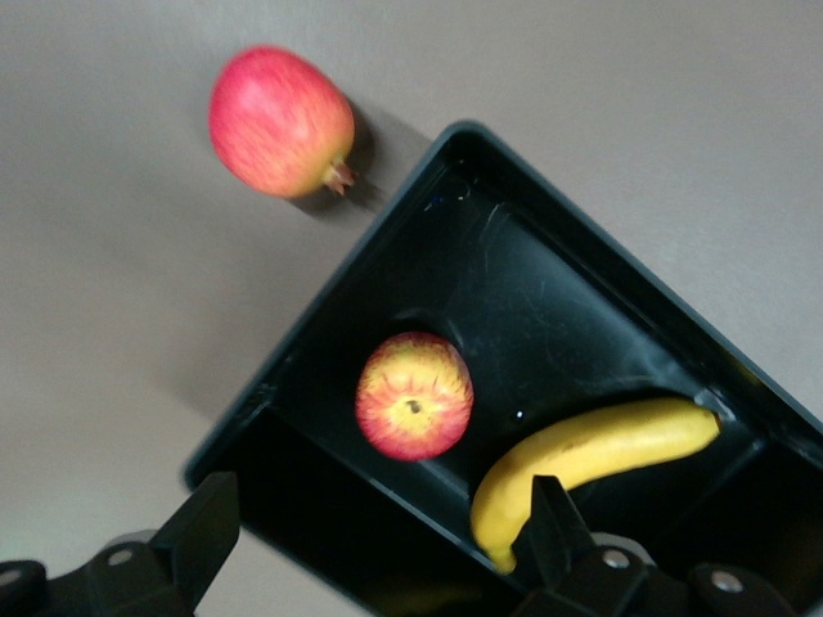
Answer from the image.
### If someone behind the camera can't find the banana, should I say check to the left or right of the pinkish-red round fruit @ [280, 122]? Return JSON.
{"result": "right"}

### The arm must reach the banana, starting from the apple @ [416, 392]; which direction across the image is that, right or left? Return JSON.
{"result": "right"}

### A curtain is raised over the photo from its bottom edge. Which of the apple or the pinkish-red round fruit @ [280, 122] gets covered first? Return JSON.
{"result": "the apple"}

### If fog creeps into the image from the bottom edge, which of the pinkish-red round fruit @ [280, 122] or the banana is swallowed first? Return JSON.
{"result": "the banana"}

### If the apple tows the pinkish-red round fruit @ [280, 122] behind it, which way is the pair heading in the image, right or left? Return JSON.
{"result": "right"}

